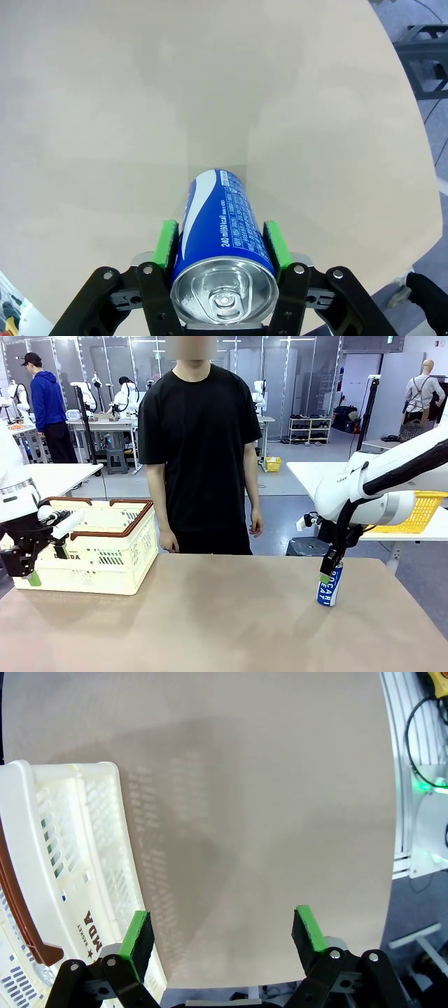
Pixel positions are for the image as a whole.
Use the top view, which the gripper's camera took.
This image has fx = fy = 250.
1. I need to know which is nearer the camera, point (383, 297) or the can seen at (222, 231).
the can seen at (222, 231)
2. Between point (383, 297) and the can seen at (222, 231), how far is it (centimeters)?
194.5 cm
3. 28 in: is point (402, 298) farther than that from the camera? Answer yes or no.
yes
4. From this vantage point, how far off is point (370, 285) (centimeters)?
28.1 cm
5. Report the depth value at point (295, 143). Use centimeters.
22.1 cm
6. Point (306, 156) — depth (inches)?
8.9 in
